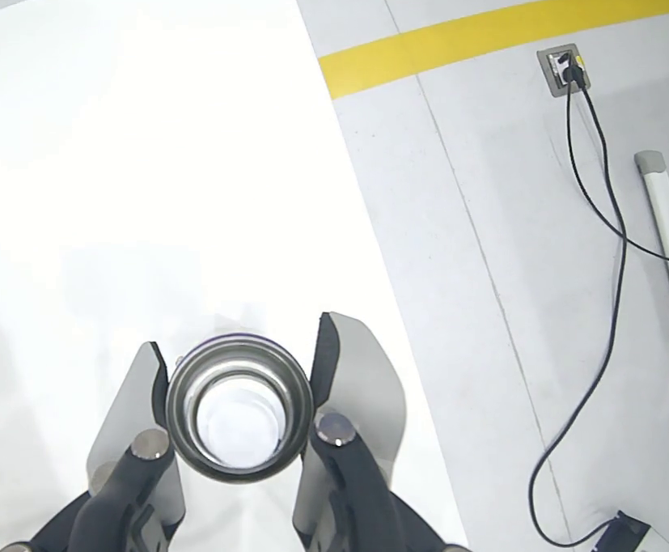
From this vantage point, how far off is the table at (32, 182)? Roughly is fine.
Looking through the camera, the table at (32, 182) is about 17 cm away.

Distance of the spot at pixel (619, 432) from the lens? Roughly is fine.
In this image, the depth of the spot at pixel (619, 432) is roughly 96 cm.

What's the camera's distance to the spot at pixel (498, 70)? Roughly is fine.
Along the camera's viewing axis, the spot at pixel (498, 70) is 101 cm out.

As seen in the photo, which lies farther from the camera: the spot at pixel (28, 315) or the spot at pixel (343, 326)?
Of the two, the spot at pixel (28, 315) and the spot at pixel (343, 326), the farther is the spot at pixel (28, 315).

